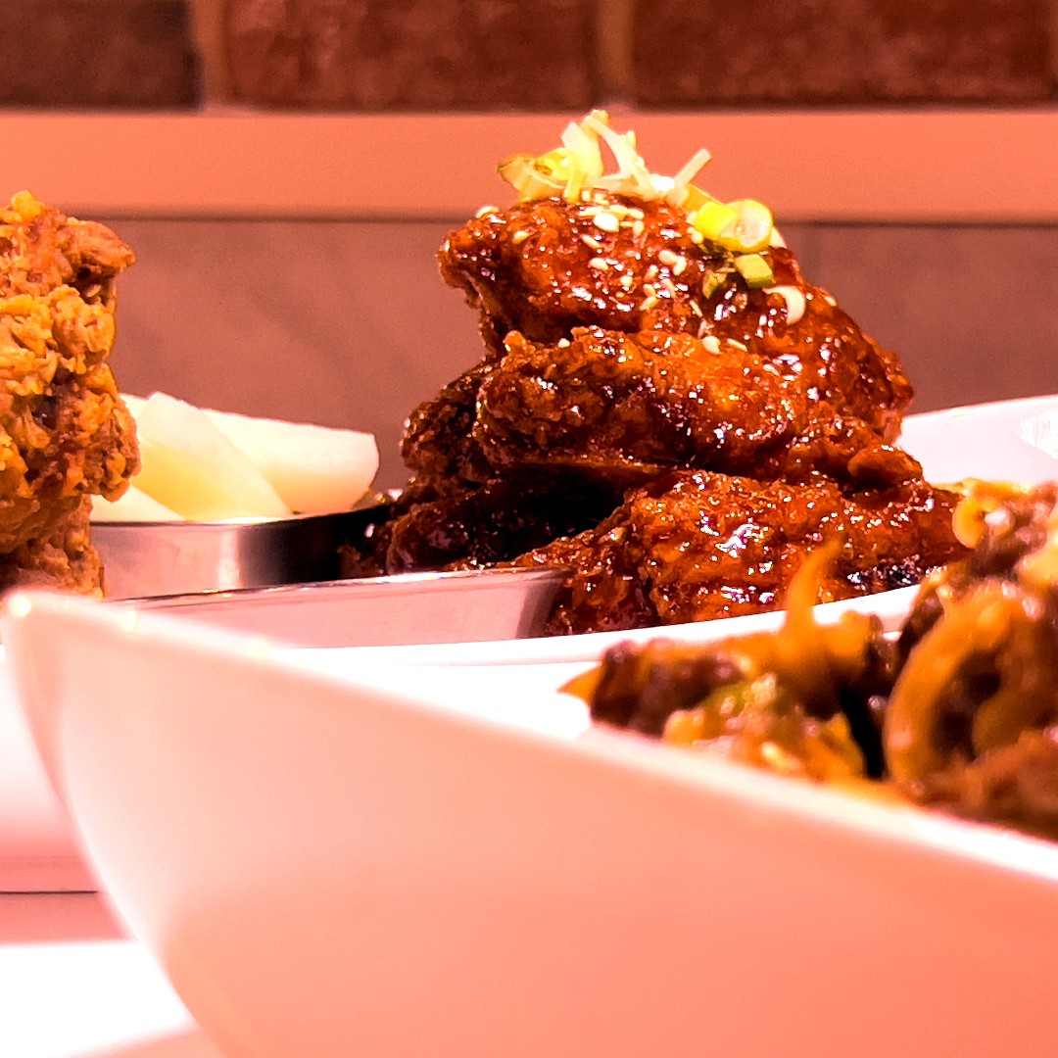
camera depth of the stainless steel dish at x=380, y=608 = 0.366 meters
farther one between the spot at x=947, y=717 and the fried chicken piece at x=663, y=293 = the fried chicken piece at x=663, y=293
the spot at x=745, y=724 camera distance = 0.249 meters
the spot at x=118, y=533 z-depth = 0.431 meters
